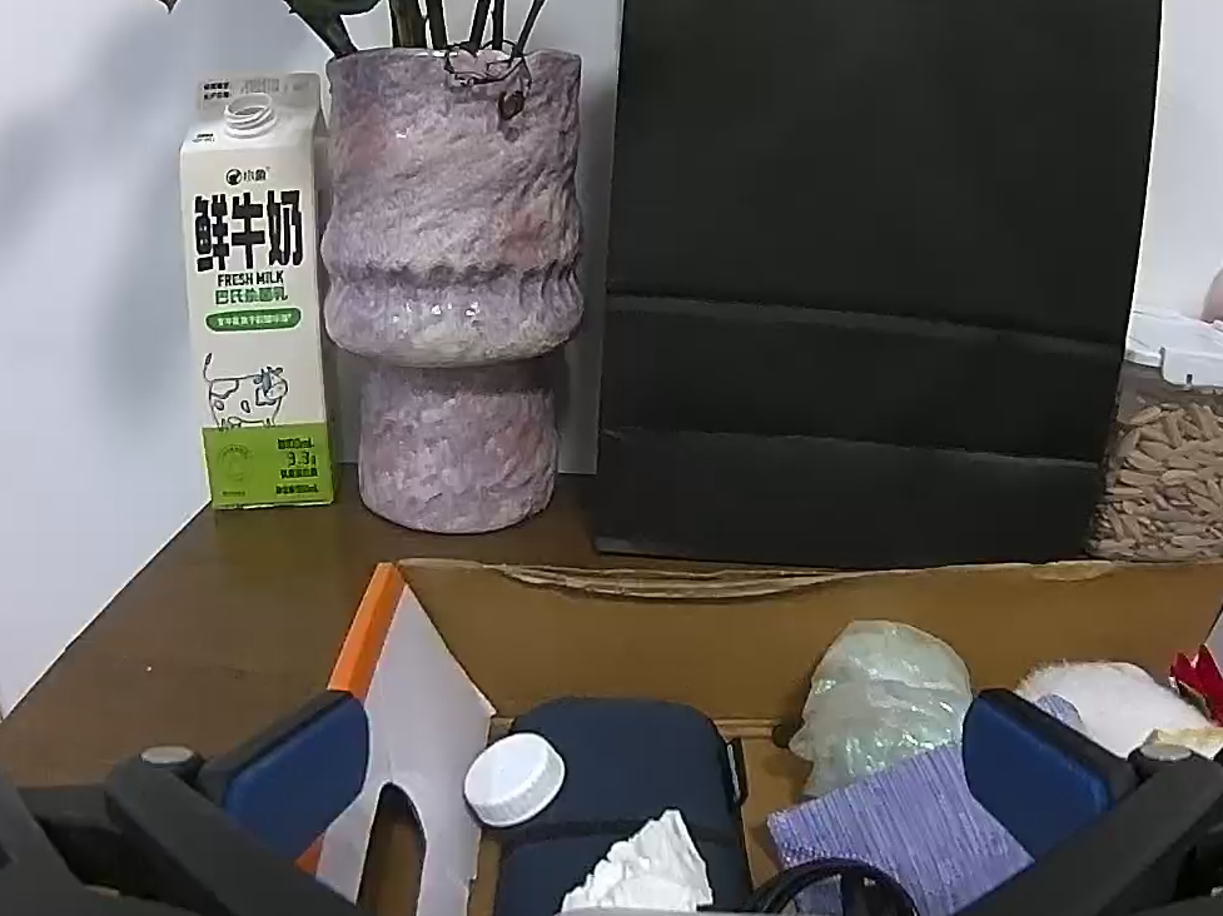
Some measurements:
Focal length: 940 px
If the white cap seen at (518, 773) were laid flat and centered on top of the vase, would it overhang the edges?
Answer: no
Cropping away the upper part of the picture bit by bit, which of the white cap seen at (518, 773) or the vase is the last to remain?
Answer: the white cap
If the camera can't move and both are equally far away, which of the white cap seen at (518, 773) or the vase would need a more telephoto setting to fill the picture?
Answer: the white cap
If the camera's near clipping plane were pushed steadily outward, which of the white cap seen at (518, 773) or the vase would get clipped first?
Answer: the white cap
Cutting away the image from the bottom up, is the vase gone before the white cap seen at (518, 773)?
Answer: no
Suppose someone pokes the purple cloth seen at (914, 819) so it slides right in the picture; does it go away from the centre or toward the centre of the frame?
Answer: away from the centre
